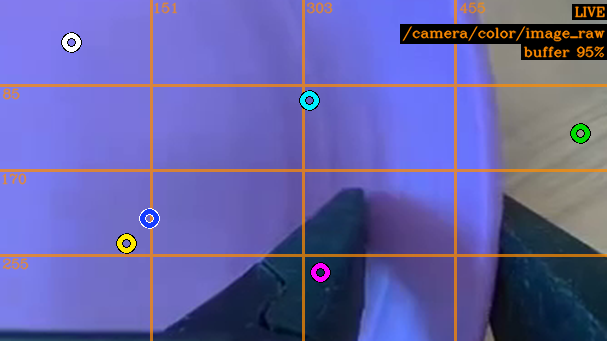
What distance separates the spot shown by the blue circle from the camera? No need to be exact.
12 centimetres.
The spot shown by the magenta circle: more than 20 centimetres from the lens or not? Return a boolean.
False
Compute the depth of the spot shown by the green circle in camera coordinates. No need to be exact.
11 centimetres.
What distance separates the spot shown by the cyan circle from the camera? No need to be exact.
11 centimetres.
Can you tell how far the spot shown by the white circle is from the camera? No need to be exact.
11 centimetres.
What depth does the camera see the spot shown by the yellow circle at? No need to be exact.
12 centimetres.
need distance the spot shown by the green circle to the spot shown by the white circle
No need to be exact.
10 centimetres.
